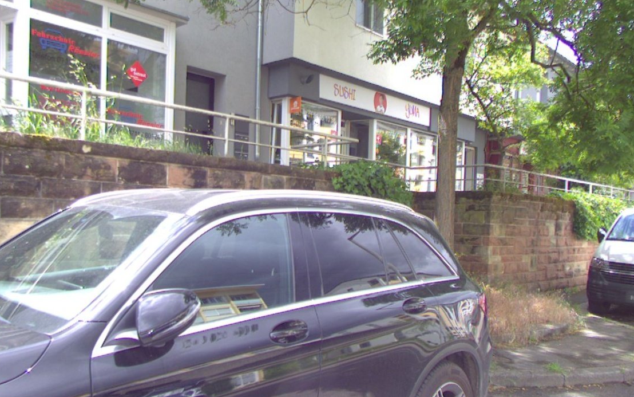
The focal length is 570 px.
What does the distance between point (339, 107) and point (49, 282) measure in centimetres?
1082

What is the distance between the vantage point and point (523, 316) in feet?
22.7

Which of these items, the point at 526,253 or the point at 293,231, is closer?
the point at 293,231

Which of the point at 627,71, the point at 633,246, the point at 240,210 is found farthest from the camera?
the point at 633,246

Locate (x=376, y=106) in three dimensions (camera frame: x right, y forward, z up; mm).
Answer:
(1369, 14306, 2126)

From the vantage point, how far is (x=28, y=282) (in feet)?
9.98

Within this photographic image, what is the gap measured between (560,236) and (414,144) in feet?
19.1

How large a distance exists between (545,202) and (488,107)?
215 cm

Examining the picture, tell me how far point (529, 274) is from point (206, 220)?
388 inches

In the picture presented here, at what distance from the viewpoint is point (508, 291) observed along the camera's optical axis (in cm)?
889

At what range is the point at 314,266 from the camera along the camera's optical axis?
2737mm

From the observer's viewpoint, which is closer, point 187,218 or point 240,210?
point 187,218

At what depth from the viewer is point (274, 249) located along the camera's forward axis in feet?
8.87

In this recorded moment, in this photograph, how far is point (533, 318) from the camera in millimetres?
7237

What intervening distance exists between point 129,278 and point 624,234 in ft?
33.2

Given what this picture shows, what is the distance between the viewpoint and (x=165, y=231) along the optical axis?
2.25 metres

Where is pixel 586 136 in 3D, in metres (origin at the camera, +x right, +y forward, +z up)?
(2.68, 6.27, 0.60)

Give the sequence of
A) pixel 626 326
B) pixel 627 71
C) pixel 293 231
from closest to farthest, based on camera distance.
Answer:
pixel 293 231, pixel 627 71, pixel 626 326

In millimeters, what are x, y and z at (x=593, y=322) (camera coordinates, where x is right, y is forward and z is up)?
(3812, 8584, -1687)

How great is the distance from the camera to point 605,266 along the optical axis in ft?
34.5

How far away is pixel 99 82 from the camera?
476cm

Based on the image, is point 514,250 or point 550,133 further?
point 550,133

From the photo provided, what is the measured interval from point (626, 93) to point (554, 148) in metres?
5.52
